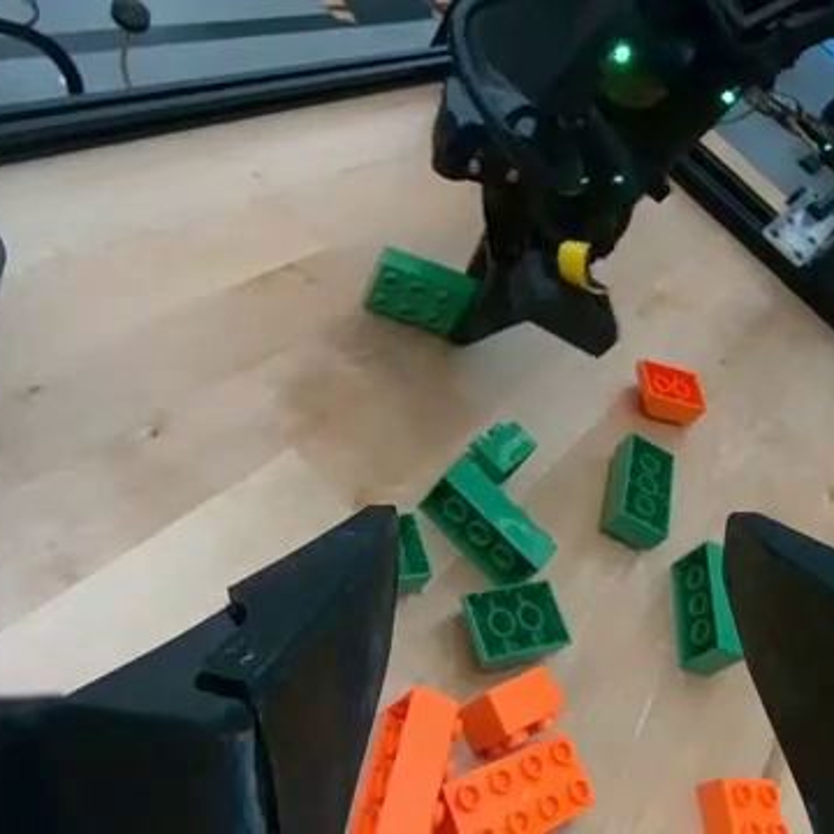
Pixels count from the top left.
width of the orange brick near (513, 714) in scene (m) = 0.026
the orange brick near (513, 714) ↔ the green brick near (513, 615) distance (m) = 0.053
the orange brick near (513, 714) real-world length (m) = 0.044
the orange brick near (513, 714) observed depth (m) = 0.304
